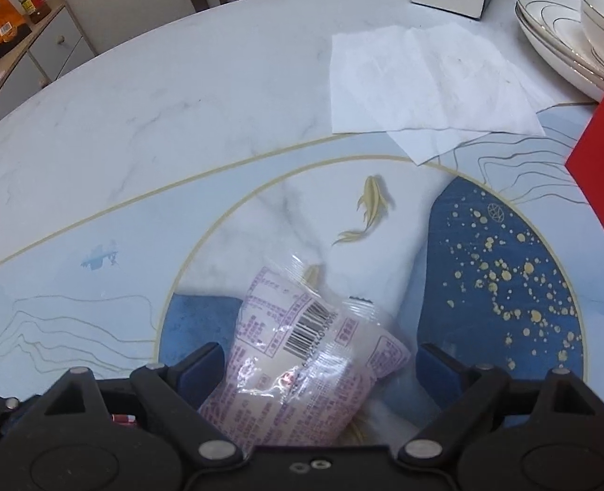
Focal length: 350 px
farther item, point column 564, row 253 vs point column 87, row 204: Point column 87, row 204
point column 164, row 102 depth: 29 cm
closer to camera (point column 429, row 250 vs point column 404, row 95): Point column 429, row 250
